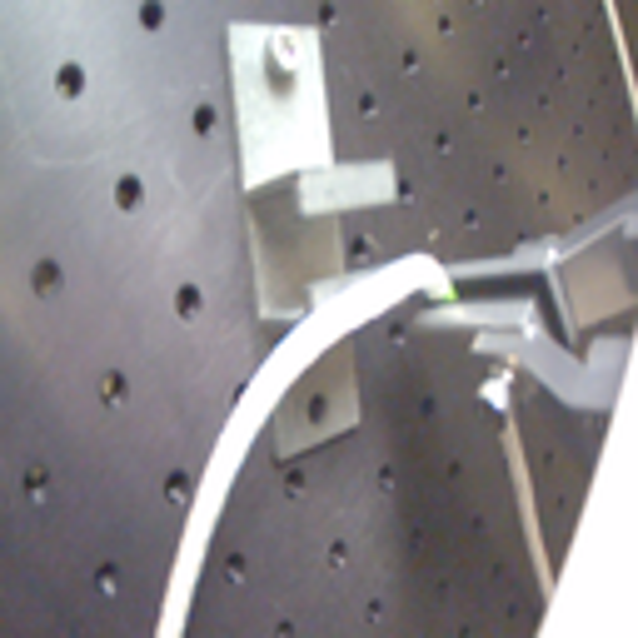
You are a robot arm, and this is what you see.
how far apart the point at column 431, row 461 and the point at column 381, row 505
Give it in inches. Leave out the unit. 1.0
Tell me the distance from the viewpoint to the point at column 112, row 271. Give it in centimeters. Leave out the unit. 11.3
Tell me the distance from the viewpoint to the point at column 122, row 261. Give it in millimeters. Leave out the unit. 115
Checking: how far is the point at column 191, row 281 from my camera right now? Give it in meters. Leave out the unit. 0.125
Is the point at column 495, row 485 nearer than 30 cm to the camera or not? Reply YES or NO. YES
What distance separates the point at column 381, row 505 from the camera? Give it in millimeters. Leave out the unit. 163
